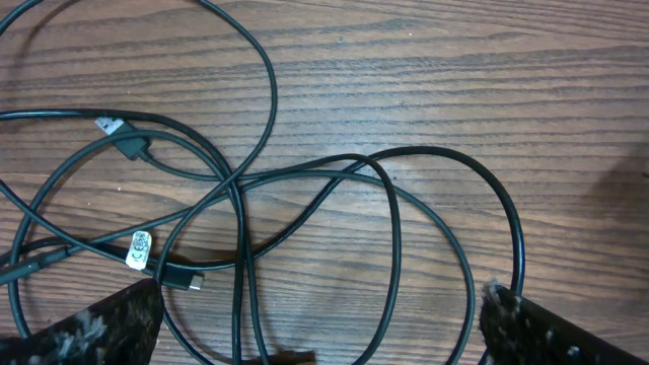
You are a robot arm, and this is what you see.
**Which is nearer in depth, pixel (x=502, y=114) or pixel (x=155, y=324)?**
Pixel (x=155, y=324).

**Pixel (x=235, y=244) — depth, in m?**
0.201 m.

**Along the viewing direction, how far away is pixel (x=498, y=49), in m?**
0.216 m.

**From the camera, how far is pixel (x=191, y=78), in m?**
0.201 m.

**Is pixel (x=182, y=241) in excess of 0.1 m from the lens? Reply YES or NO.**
YES.

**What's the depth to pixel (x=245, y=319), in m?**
0.201 m.

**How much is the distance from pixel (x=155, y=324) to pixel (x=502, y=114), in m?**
0.223 m.

